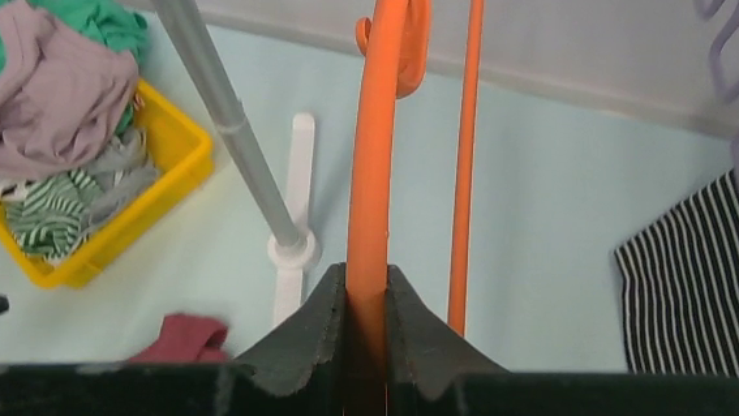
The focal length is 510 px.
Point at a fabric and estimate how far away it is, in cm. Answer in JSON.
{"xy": [46, 116], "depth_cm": 59.8}
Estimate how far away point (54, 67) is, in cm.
62.0
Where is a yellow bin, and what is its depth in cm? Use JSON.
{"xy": [179, 145], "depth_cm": 67.4}
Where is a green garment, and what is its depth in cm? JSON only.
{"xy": [93, 14], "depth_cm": 64.6}
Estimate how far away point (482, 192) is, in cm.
60.7
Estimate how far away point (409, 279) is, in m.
0.567
